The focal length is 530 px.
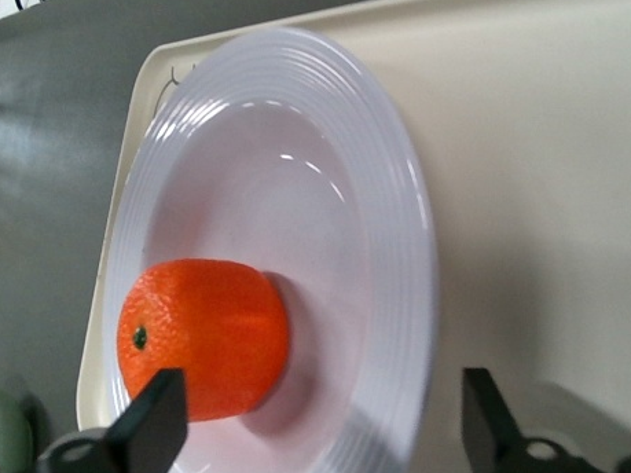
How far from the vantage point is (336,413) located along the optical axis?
21.8cm

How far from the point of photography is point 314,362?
9.02 inches

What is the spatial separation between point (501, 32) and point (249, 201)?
0.147 meters

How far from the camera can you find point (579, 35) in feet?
0.509

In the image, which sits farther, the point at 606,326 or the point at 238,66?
the point at 238,66

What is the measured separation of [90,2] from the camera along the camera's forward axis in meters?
0.498

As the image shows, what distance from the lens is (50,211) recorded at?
0.506 m

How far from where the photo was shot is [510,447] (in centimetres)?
11.2

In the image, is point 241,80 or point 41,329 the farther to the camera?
point 41,329

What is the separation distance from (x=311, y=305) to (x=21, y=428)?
1.157 ft

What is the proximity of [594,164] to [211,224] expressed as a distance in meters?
0.197

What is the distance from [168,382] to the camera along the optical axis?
147 mm

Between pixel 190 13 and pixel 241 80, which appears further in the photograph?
pixel 190 13

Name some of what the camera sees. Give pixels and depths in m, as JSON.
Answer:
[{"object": "orange", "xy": [204, 341], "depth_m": 0.206}]

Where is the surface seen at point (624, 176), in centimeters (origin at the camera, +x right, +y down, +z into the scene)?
(8.7, -1.7, 14.4)

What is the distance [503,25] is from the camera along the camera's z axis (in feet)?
0.571

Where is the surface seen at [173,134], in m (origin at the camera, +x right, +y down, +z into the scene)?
(-0.073, -0.053, 0.278)
